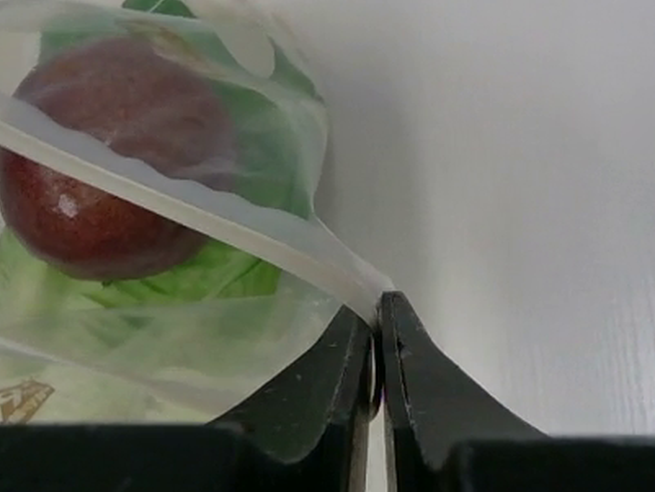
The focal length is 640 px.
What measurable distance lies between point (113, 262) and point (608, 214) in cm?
20.9

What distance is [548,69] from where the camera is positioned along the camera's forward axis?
29.7cm

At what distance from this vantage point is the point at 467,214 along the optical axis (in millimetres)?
299

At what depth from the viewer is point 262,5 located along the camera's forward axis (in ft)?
1.147

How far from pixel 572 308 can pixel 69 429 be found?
10.73 inches

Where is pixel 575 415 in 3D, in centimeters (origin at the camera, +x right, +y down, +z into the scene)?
(10.8, 7.4, 27.1)

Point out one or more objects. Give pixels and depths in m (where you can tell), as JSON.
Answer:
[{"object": "red fruit", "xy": [89, 221], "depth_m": 0.180}, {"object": "lettuce", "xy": [116, 295]}]

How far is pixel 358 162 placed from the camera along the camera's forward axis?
1.048 ft

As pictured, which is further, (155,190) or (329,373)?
(155,190)

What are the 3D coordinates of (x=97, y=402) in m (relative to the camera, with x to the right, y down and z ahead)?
(-0.093, 0.063, 0.272)

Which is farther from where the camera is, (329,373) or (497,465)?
(329,373)

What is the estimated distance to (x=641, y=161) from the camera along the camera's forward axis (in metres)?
0.278

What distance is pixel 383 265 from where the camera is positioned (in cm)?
30.8

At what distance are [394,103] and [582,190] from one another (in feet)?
0.332

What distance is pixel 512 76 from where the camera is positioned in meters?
0.302

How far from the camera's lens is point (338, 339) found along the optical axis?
0.372ft

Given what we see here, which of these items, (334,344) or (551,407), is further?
(551,407)

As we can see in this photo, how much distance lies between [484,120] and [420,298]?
91 millimetres
